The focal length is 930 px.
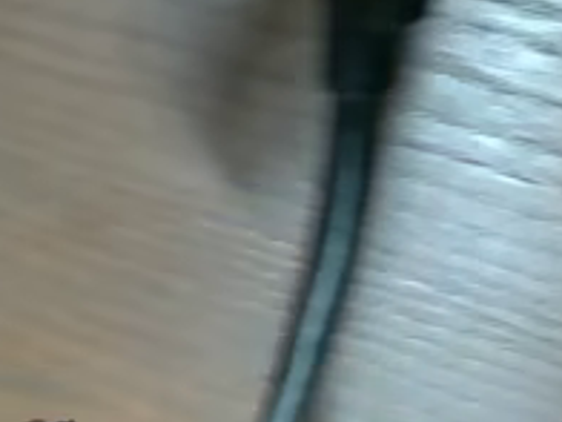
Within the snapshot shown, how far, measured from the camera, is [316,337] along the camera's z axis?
126 millimetres

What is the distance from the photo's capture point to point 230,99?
0.313ft

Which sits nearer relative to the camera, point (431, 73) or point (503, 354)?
point (431, 73)

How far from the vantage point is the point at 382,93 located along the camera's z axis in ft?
0.287

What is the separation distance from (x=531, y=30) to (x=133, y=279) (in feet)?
0.239

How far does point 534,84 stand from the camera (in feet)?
0.264

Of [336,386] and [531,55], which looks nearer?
[531,55]

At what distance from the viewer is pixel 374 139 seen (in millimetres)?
93

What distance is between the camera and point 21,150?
116 mm

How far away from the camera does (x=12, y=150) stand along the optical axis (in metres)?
0.116

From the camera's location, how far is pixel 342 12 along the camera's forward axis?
0.082 meters

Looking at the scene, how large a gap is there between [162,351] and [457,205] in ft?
0.211

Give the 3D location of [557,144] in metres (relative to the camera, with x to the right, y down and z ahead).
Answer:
(0.025, -0.006, 0.085)

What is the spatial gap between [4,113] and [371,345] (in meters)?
0.055

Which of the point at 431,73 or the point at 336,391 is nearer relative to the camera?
the point at 431,73

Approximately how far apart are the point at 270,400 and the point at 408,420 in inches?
0.87

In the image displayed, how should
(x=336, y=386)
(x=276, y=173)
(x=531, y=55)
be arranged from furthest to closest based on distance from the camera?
(x=336, y=386), (x=276, y=173), (x=531, y=55)

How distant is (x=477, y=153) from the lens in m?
0.089

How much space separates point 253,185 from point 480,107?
3.0 cm

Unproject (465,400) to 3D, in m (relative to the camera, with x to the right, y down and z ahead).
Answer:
(0.025, 0.025, 0.125)

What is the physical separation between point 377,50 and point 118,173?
0.042 meters

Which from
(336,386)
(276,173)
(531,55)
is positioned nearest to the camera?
(531,55)

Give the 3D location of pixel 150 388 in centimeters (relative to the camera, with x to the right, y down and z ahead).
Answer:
(-2.1, 2.9, 15.7)
